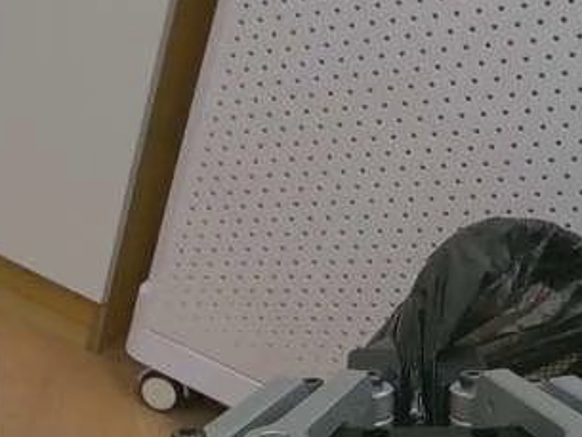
Question: Where along the depth axis is pixel (x=331, y=201), counting from the camera?
A) 71.3 centimeters
B) 135.1 centimeters
Answer: A)

Question: How far away from the viewer does pixel (x=271, y=250) sit?
A) 75.1 centimeters
B) 34.7 centimeters
Answer: A)

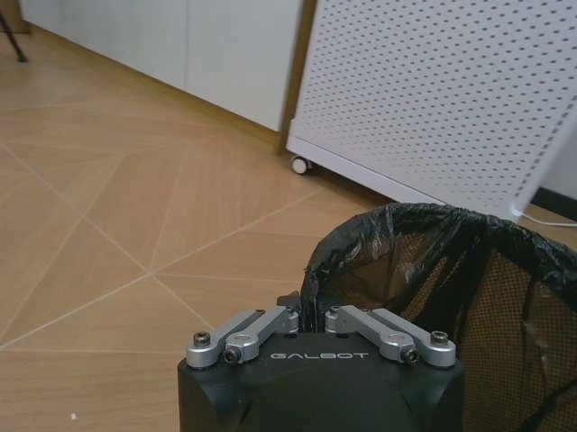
Question: Where along the depth axis is pixel (x=564, y=166), counting from the camera?
A) 457.7 centimeters
B) 218.4 centimeters
C) 959.1 centimeters
D) 104.2 centimeters
Answer: D)

Question: How far away from the viewer does pixel (x=112, y=110) sit?
A) 62.6 centimeters
B) 200.7 centimeters
C) 34.9 centimeters
D) 112.1 centimeters
Answer: D)

